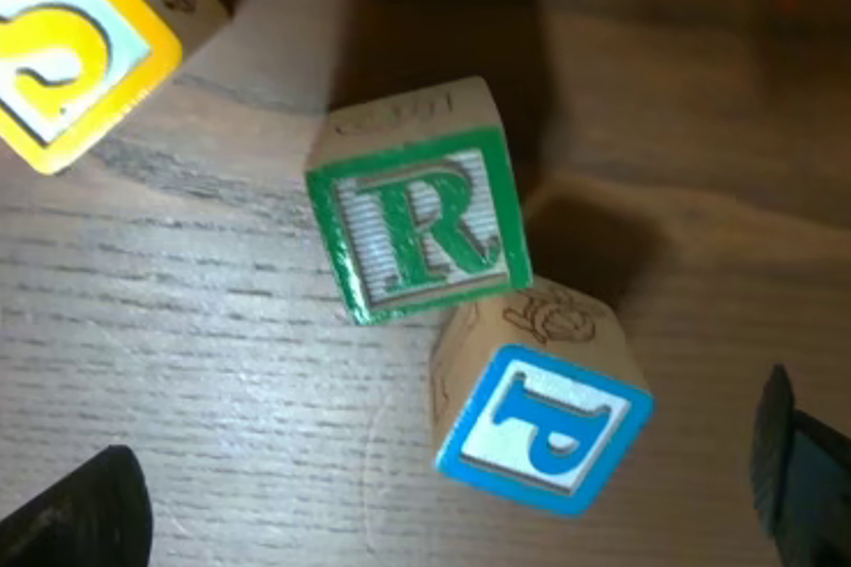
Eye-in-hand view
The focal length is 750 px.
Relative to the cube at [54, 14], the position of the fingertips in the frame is lower.
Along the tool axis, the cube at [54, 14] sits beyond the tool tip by 2.8 cm.
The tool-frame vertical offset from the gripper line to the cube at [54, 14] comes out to 5.5 cm up.
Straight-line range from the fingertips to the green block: 4.2 cm.
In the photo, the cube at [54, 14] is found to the left of the gripper.
